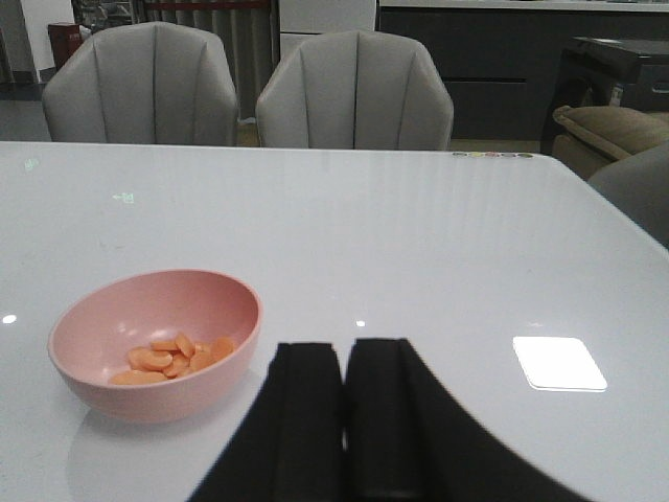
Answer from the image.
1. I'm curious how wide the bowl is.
126 mm
